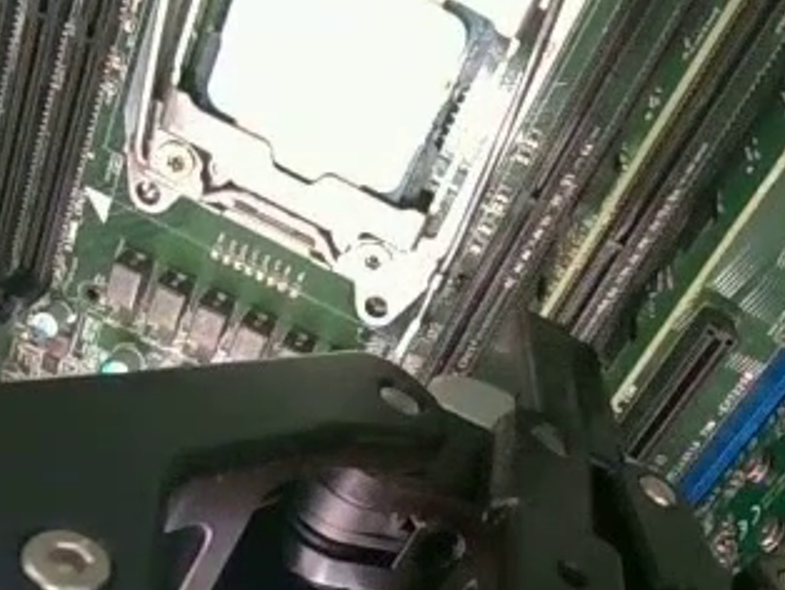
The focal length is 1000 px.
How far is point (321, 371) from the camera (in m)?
0.114
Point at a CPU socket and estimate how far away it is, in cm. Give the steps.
Pixel: (363, 8)
Edge pixels: (146, 28), (528, 104)
Span in pixels = sqrt((528 - 146)**2 + (104 - 28)**2) = 389 px
Actual span ~ 7.8 cm
Depth = focal length * actual span / span in pixels = 1000 * 7.8 / 389 = 20.1 cm
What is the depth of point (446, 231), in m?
0.212
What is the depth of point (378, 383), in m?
0.119
